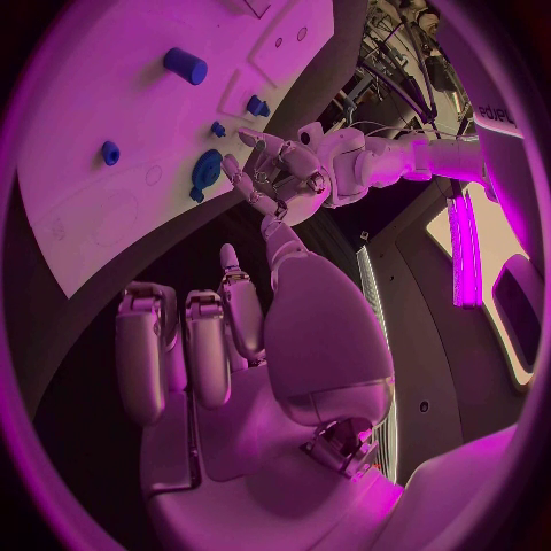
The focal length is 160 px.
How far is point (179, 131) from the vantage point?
0.130 meters

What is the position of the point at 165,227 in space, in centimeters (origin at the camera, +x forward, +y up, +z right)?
(23.8, 6.9, -18.9)

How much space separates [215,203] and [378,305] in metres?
2.418

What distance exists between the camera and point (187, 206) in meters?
0.257

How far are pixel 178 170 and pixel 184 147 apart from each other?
30 millimetres

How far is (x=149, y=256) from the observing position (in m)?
0.242

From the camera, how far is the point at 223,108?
0.153 metres

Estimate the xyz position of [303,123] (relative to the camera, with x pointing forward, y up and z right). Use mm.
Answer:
(455, 443, 118)

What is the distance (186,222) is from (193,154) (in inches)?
5.80

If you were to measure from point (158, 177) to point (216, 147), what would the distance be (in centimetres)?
10.5

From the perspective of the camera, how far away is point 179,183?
195 mm

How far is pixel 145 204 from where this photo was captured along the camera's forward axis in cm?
15.6

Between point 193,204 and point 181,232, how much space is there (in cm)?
6.8

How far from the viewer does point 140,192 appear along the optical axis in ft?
0.448

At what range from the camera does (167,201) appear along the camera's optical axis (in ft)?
0.639

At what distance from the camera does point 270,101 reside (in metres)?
0.219

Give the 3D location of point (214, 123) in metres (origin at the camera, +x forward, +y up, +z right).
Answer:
(0.166, 0.168, -0.078)
